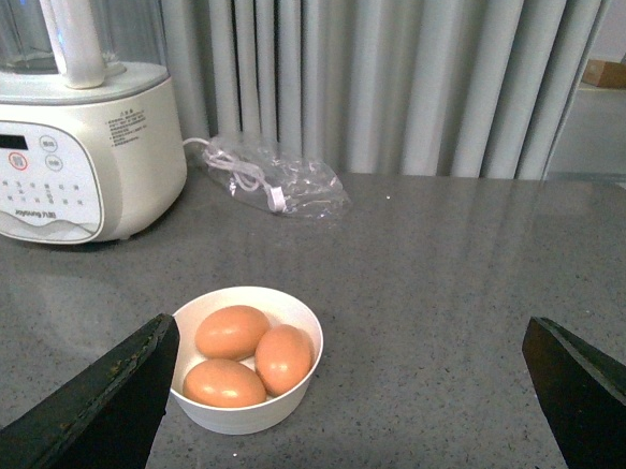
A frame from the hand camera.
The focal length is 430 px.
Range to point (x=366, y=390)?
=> That's 32.4 centimetres.
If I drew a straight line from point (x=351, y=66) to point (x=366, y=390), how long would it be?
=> The distance is about 48.3 centimetres.
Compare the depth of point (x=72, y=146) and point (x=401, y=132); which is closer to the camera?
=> That's point (x=72, y=146).
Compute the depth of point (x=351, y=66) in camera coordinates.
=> 63.5 centimetres.
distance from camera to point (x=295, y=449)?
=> Around 28.3 centimetres.
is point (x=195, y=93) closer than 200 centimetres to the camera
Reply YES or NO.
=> YES
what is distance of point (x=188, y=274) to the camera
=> Estimated at 44.7 centimetres.
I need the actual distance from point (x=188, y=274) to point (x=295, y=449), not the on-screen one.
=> 22.6 centimetres or so.
